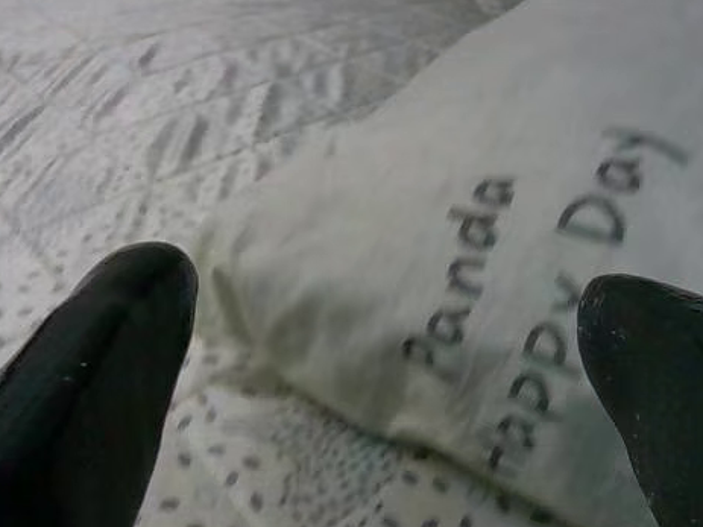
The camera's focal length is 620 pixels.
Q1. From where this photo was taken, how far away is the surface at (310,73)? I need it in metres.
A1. 0.660 m

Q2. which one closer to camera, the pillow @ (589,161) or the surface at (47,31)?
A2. The pillow @ (589,161)

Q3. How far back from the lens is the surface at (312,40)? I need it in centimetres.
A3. 73.3 cm

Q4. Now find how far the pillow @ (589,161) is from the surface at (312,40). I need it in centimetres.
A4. 55.8 cm

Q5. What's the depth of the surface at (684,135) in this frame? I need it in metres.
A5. 0.245 m

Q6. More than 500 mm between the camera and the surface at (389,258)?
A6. No

